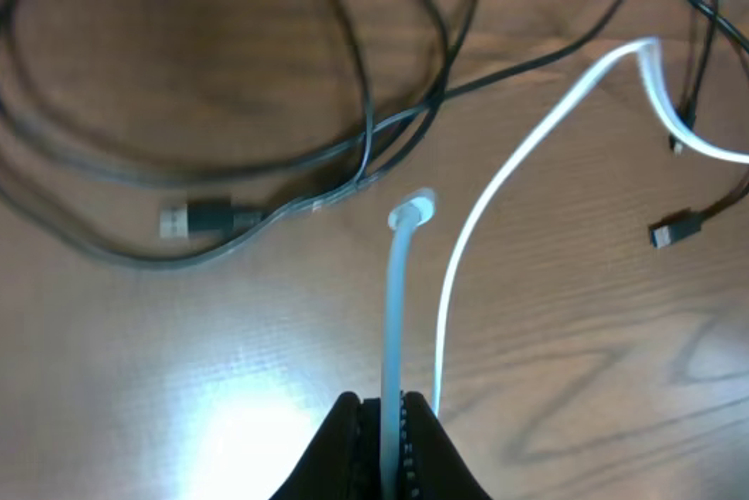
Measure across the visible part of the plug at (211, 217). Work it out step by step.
True span ≈ 4.8 cm
Edge pixels: (161, 220), (264, 214)
Span in pixels = √((264 - 161)² + (220 - 214)²) = 103 px
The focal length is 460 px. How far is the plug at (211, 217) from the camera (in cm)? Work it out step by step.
Depth = focal length × true span / span in pixels = 460 × 4.8 / 103 = 21.4 cm
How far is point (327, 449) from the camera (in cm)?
6.8
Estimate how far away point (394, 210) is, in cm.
25.3
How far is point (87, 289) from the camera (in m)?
0.21
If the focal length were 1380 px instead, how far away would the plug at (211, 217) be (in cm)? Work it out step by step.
Depth = focal length × true span / span in pixels = 1380 × 4.8 / 103 = 64.3 cm
